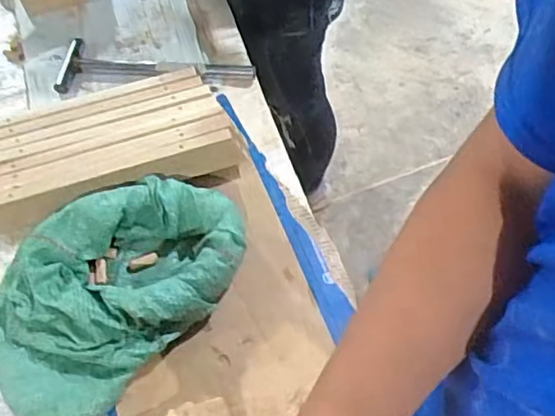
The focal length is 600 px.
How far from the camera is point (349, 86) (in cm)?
195.7

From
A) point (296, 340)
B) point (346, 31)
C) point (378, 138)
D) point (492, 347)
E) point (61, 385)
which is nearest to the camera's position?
point (492, 347)

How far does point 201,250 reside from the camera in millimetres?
708

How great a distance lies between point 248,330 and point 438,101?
1410 mm

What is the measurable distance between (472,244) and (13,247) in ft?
2.05

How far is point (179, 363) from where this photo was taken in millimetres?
663

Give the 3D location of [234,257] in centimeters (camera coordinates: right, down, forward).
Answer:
(-4.8, 5.6, 67.6)

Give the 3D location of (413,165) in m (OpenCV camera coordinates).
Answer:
(0.406, -0.127, 1.814)

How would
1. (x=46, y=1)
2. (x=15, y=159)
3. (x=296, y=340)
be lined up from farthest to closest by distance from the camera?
1. (x=46, y=1)
2. (x=15, y=159)
3. (x=296, y=340)

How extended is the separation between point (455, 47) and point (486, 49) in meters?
0.10

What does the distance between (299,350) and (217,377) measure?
0.10 metres

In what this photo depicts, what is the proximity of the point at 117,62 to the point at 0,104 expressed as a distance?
18.9 centimetres

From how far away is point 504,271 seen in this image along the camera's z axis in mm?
346

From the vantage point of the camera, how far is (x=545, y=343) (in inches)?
10.77

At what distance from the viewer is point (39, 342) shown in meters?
0.65

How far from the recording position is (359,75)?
1977 mm

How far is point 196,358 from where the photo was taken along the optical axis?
2.186 ft

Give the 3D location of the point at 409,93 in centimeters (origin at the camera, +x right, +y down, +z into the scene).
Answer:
(42.0, -36.4, 192.3)

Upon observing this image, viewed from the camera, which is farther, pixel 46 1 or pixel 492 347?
pixel 46 1

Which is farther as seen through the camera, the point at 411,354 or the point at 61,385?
the point at 61,385

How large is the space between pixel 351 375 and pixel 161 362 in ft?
1.22

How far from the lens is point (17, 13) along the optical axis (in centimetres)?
101.1

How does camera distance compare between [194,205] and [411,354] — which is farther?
[194,205]
